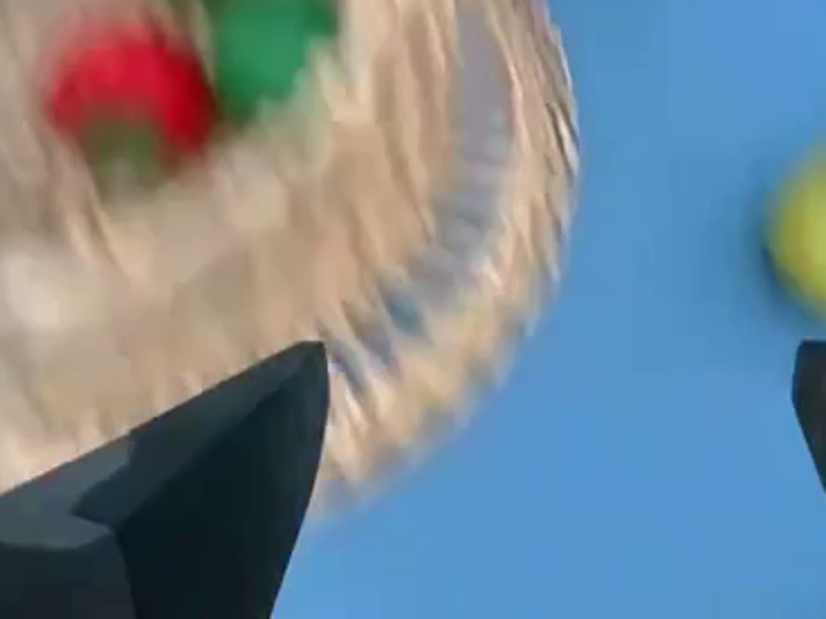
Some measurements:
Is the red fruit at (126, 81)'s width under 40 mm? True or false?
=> false
